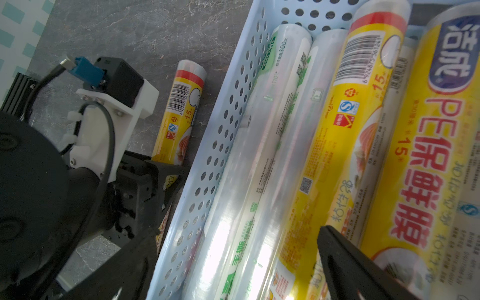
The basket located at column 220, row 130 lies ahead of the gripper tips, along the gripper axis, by 9.2 centimetres.
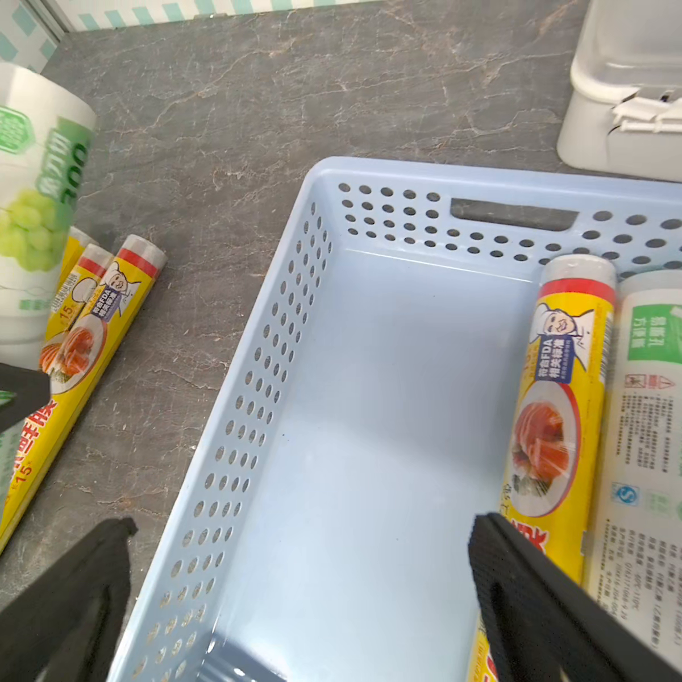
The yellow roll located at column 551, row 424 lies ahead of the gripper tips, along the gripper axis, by 10.2 centimetres.
